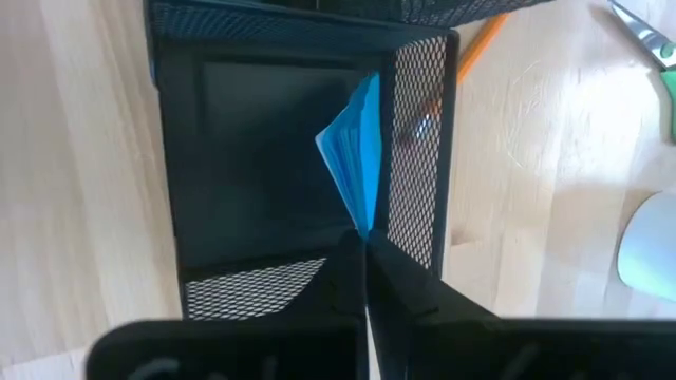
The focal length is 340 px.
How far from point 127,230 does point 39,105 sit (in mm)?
54

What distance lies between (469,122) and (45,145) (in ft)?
0.642

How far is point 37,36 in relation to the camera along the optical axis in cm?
11.4

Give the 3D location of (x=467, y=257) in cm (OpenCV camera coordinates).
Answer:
(8.3, 4.3, 21.8)

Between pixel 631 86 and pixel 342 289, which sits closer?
pixel 342 289

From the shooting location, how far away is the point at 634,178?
0.908 feet

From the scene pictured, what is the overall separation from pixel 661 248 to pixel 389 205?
260 millimetres

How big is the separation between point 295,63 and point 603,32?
214 millimetres

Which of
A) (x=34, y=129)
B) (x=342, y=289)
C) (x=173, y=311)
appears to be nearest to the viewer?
(x=342, y=289)

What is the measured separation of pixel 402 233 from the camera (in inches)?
6.47

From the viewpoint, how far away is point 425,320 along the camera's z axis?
0.057 m

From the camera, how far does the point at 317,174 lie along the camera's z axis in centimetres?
16.3

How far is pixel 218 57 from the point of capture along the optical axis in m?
0.135

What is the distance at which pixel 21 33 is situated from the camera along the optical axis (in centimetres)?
11.3

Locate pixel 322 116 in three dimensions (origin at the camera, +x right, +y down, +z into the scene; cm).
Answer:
(-0.7, -3.4, 15.8)

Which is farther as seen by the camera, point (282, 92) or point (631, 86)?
point (631, 86)

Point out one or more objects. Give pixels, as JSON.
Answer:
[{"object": "mesh wall", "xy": [416, 158]}]

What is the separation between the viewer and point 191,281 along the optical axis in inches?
5.93
